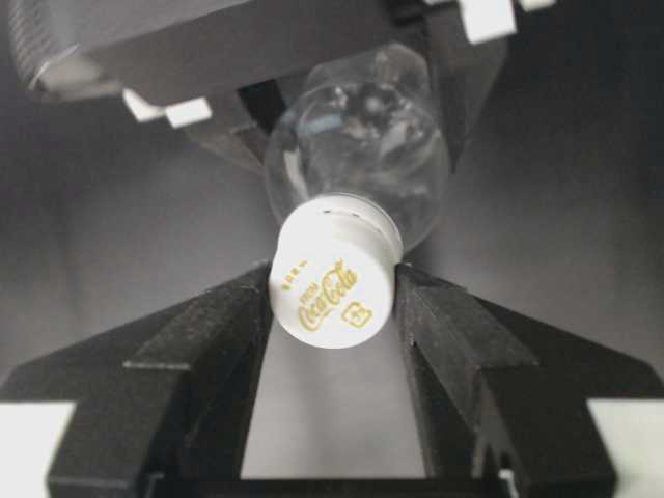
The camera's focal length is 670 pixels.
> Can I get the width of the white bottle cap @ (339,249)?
28 mm.
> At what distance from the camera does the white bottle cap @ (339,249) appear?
154 mm.
